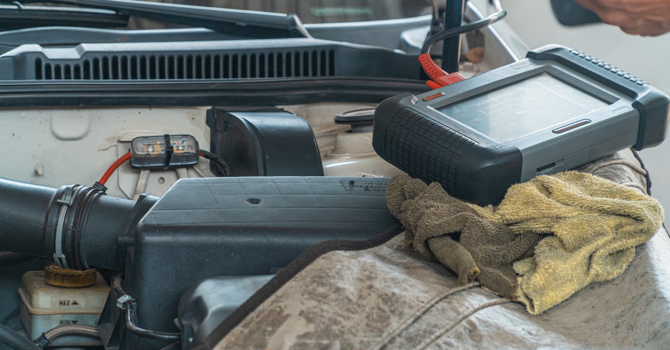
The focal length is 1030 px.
From the camera, how far is the black cable near (x=462, y=29)?
1) 5 feet 2) 3 feet
Answer: 1
Looking at this photo, is the vented grille cover near (x=191, y=67) or the hose clamp near (x=60, y=226) farther from where the picture was taken?
1) the hose clamp 2) the vented grille cover
Answer: 2
For the black plastic engine cover near (x=264, y=143) and the yellow-green towel, which is farther from the camera?
1) the yellow-green towel 2) the black plastic engine cover
Answer: 2
The black plastic engine cover near (x=264, y=143) and the black cable near (x=462, y=29): distance?
1) 5 feet 2) 1 foot 3) 2 feet
Answer: 2
